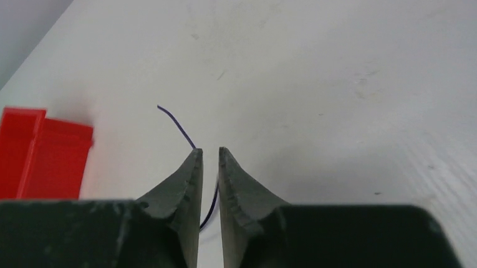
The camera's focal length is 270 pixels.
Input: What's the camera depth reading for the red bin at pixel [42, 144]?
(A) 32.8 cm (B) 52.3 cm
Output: (A)
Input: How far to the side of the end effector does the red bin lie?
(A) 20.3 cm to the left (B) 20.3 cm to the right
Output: (A)
